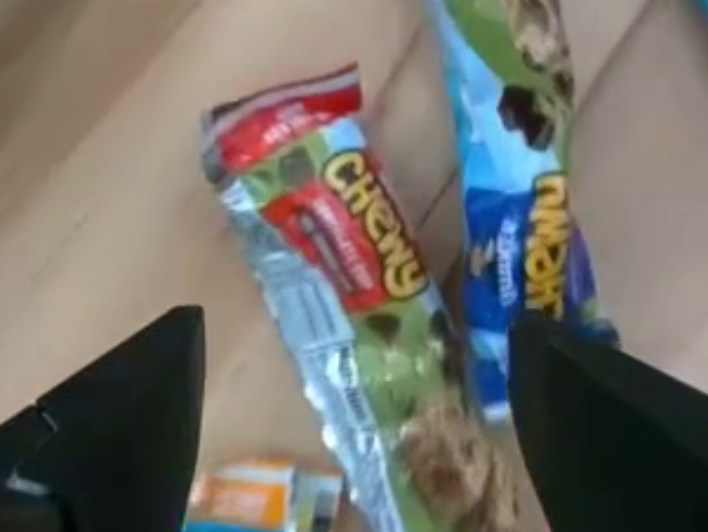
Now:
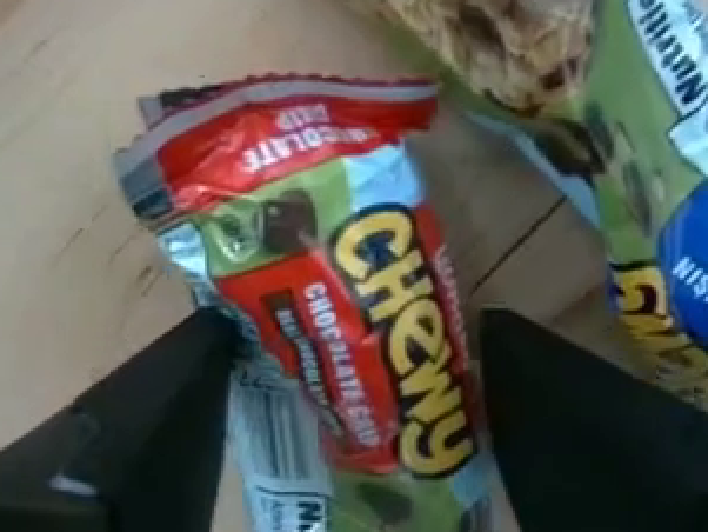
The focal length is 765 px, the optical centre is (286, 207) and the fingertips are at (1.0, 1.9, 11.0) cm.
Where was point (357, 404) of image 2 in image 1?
[356, 264]
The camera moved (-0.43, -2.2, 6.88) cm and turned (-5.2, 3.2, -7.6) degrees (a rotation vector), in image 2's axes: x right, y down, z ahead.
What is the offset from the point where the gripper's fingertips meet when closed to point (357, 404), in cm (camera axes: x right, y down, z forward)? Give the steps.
In image 1: (356, 264)
Lens distortion: small
With the camera's turn undone = (356, 264) rotated by (5.2, -3.2, 7.6) degrees = (310, 200)
Shift in y = 200 - 404 = -204 px
Pixels from centre = 200 - 207 = -7 px
Depth = (focal length × move down - pixels from centre × move ahead) / shift = (765 × (-2.2) - (-7) × 6.88) / (-204) = (-1683 - (-48.16)) / (-204) = -1634.84 / (-204) = 8.0 cm
Right of the camera = (x - centre x) × depth / focal length = (357 - 286) × 8.0 / 765 = 0.7 cm
Down from the camera = (y - centre y) × depth / focal length = (404 - 207) × 8.0 / 765 = 2.1 cm
From the fingertips = (right, down, depth) - fingertips = (0.7, 2.1, 8.0) - (1.0, 1.9, 11.0) = (-0.3, 0.2, -3.0) cm
Would closing now pinch that exact spot? maybe
